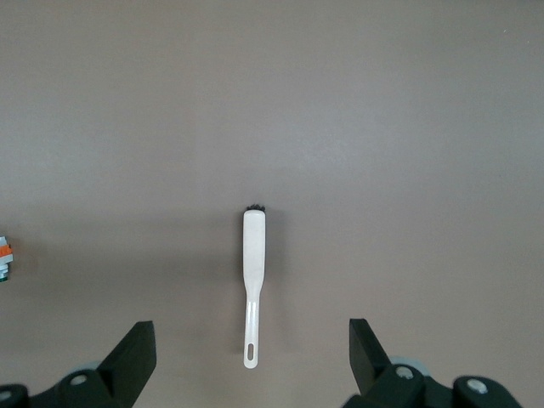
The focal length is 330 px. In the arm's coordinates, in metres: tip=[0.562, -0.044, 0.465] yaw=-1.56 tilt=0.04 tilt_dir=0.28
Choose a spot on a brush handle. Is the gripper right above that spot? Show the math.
Brush handle: pixel (252, 308)
Spot straight below the gripper: (269, 218)
Error right in the picture ≈ -0.032 m
Error up in the picture ≈ -0.154 m
Picture right, in the arm's axes = (cos(yaw), sin(yaw)) = (cos(-1.56), sin(-1.56)) = (0.011, -1.000)
Picture up, in the arm's axes = (-sin(yaw), cos(yaw)) = (1.000, 0.011)
Move = error right × picture right + error up × picture up = -0.032 × (0.011, -1.000) + (-0.154) × (1.000, 0.011) = (-0.154, 0.030) m
Goal = tip + move = (0.562, -0.044) + (-0.154, 0.030) = (0.408, -0.014) m
Distance to move = √((-0.154)² + 0.030²) = 0.157 m
Lined up (within 0.02 m)? 0.157 ≥ 0.02, so no
